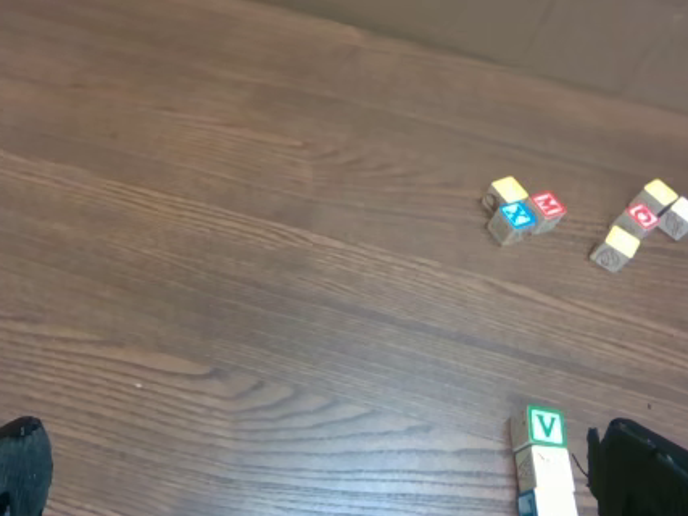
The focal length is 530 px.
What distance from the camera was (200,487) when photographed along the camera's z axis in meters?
0.37

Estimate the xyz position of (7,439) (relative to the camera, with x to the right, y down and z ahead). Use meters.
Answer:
(-0.054, 0.029, 0.081)

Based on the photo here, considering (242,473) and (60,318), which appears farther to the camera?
(60,318)

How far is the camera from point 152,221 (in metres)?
0.49

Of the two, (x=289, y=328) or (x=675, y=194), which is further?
(x=675, y=194)

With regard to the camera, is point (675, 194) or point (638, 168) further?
point (638, 168)

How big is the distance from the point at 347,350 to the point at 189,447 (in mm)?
150

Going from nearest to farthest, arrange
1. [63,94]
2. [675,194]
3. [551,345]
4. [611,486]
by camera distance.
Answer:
[611,486] < [551,345] < [63,94] < [675,194]

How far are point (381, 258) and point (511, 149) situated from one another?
249mm

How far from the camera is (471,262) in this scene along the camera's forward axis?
1.754 ft

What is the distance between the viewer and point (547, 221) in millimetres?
558

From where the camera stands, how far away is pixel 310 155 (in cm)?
57.8

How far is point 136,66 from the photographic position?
1.996ft

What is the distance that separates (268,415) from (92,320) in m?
0.17

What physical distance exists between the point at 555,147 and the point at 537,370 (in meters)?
0.31

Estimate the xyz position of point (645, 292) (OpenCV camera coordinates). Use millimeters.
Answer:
(310, 36, 554)

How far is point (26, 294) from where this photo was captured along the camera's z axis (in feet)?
1.39

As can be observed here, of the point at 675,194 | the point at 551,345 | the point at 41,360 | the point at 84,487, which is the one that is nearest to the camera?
the point at 84,487

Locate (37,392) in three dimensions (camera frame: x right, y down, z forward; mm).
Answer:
(-233, 102, 382)

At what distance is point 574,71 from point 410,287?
454 millimetres

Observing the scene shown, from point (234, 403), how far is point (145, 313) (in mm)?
110

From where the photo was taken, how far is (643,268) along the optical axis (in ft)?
1.88

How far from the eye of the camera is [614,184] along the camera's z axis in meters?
0.64
